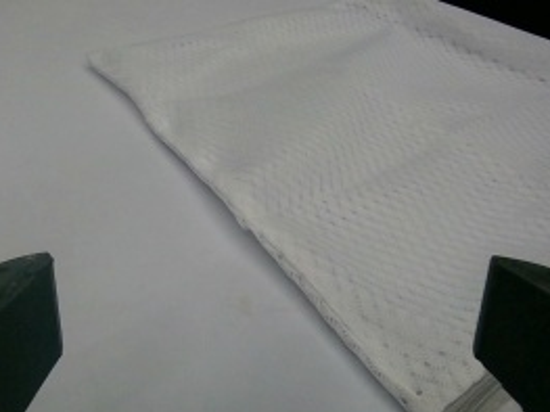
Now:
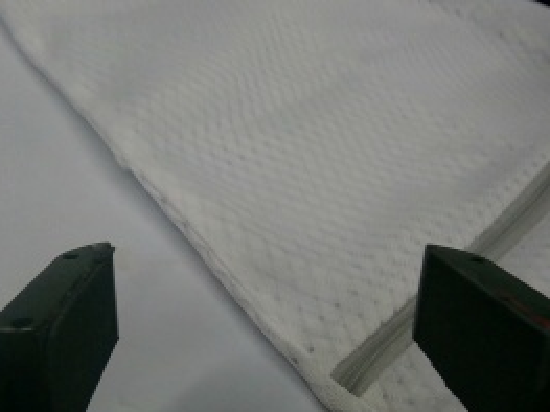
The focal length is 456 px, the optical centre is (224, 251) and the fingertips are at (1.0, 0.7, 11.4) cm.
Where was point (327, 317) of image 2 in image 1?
[432, 364]
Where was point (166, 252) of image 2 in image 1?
[282, 301]
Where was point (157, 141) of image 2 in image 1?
[271, 205]
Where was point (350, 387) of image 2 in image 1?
out of view
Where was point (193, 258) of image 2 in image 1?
[307, 307]
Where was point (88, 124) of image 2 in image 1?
[212, 191]
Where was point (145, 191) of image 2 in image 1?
[263, 248]
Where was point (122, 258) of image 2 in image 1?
[244, 305]
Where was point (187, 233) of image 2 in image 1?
[301, 285]
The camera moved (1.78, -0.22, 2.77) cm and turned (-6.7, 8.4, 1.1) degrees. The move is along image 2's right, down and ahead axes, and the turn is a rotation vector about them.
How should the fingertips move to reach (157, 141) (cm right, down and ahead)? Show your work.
In image 1: (271, 205)
Lens distortion: small
With the camera's turn undone = (271, 205) rotated by (6.7, -8.4, -1.1) degrees = (203, 150)
Disparity in x = 203 - 157 = 46 px
Pixels from centre = 203 - 224 = -21 px
Depth = (focal length * move right - pixels from centre * move ahead) / disparity = (456 * 1.78 - (-21) * 2.77) / 46 = (811.68 - (-58.17)) / 46 = 869.85 / 46 = 18.9 cm
Right of the camera = (x - centre x) * depth / focal length = (157 - 224) * 18.9 / 456 = -2.8 cm
Down from the camera = (y - centre y) * depth / focal length = (141 - 251) * 18.9 / 456 = -4.6 cm
Offset = (right, down, depth) - fingertips = (-2.8, -4.6, 18.9) - (1.0, 0.7, 11.4) = (-3.8, -5.3, 7.5) cm
Between the fingers? no
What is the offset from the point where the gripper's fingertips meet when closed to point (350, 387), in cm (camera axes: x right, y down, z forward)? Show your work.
In image 1: out of view, so can't triangulate
Depth by eye ~ 14.1 cm
Right of the camera = (x - centre x) * depth / focal length = (350 - 224) * 14.1 / 456 = 3.9 cm
Down from the camera = (y - centre y) * depth / focal length = (387 - 251) * 14.1 / 456 = 4.2 cm
Offset = (right, down, depth) - fingertips = (3.9, 4.2, 14.1) - (1.0, 0.7, 11.4) = (2.9, 3.5, 2.7) cm
Between the fingers? no
